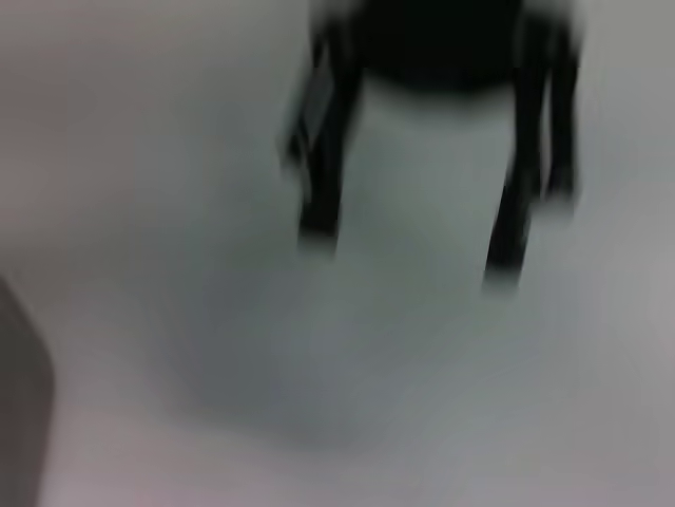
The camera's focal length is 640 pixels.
[INFO] the spot at (15, 282) camera depth: 30.2 cm
[INFO] farther from lens, the spot at (74, 396) or the spot at (421, 119): the spot at (421, 119)
[INFO] estimated depth of the spot at (374, 264): 31.4 cm
[INFO] camera depth of the spot at (427, 176): 33.5 cm
